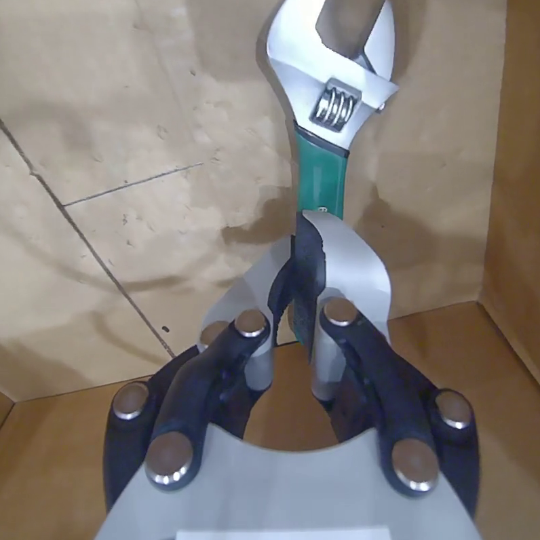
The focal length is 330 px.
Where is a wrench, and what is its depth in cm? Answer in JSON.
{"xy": [328, 87], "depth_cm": 10.0}
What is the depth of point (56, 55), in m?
0.101
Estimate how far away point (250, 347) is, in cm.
8.3
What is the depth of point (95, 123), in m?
0.113
